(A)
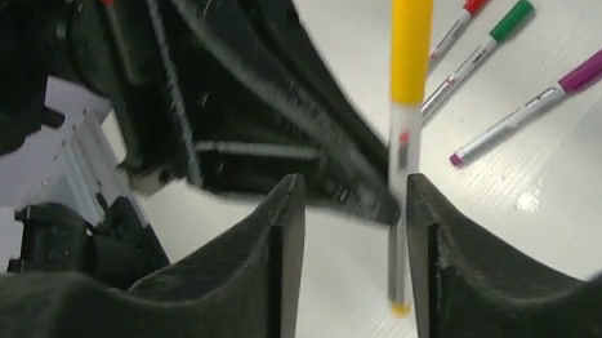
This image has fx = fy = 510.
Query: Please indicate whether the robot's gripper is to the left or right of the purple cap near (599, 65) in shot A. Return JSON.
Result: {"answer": "left"}
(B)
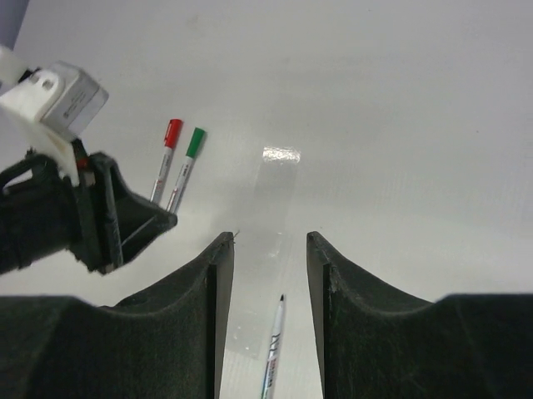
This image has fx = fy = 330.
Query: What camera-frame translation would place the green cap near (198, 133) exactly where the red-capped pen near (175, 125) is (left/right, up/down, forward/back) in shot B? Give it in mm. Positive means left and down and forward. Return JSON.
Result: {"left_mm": 35, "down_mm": -14, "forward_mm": 13}
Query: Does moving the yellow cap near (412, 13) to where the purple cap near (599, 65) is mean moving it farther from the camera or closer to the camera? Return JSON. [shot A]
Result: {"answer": "farther"}
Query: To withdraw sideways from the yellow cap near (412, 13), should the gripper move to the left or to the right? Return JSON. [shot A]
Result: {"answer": "left"}
